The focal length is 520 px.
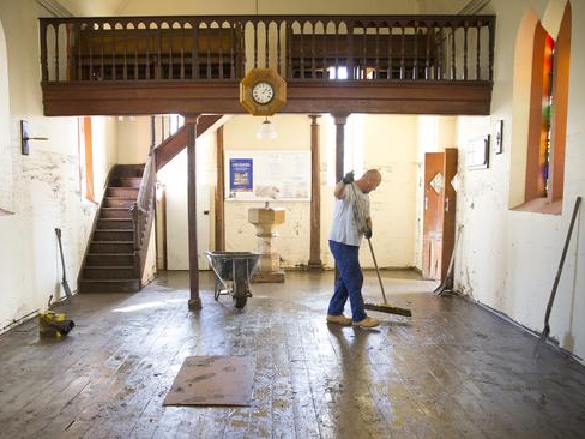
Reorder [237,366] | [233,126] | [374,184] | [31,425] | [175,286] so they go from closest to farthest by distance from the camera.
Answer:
[31,425] < [237,366] < [374,184] < [175,286] < [233,126]

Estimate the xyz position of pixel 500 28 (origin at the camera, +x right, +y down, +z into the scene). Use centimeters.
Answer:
(254, -234, 659)

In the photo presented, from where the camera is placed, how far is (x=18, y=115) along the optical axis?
5.93 meters

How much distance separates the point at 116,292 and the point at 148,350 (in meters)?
3.09

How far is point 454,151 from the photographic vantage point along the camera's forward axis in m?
8.16

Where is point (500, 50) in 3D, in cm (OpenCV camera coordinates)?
(254, -207, 660)

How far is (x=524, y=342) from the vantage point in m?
5.39

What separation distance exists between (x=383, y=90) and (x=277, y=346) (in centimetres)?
363

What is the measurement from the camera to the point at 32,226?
20.6 feet

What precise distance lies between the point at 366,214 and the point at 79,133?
5164mm

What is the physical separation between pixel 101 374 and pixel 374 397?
2219 mm

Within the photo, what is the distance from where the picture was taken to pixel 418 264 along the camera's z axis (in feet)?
32.5

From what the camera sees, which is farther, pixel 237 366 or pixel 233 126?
pixel 233 126

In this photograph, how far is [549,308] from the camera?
5088 mm

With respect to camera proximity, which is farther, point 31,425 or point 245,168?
point 245,168

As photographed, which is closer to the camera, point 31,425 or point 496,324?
point 31,425

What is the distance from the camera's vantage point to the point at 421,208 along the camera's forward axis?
31.8 ft

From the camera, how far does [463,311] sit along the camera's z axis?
22.1 ft

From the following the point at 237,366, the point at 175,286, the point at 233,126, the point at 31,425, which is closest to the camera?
the point at 31,425

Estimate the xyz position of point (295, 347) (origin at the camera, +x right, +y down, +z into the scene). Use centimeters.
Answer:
(3, 124, 509)

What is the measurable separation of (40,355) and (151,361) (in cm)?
109

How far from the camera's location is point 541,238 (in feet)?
18.2

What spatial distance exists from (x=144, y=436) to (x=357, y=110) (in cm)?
494
